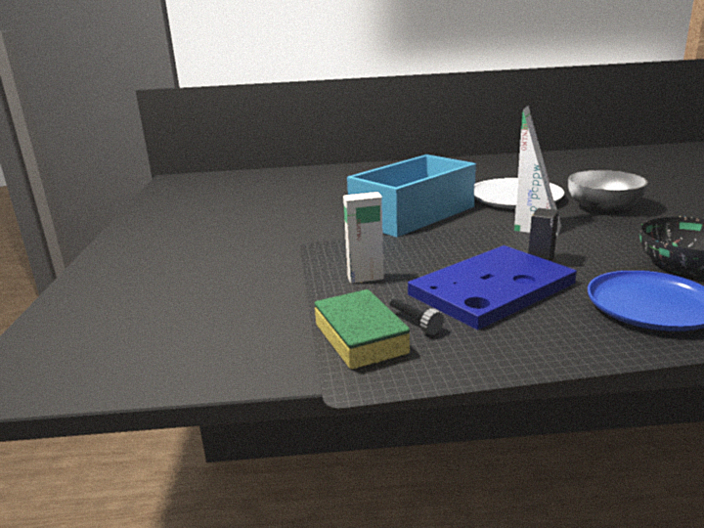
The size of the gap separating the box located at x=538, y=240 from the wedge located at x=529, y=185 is 9.3 cm.
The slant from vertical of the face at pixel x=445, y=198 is 0 deg.
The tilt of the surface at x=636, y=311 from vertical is 90 deg.
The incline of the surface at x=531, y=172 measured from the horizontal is 90 deg.
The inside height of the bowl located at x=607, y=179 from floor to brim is 4.9 cm.
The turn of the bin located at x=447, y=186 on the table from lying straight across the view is 42 deg.
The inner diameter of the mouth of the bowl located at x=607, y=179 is 12.2 cm.
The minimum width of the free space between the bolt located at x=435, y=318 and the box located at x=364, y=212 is 9.4 cm.
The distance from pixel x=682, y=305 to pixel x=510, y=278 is 20.0 cm.
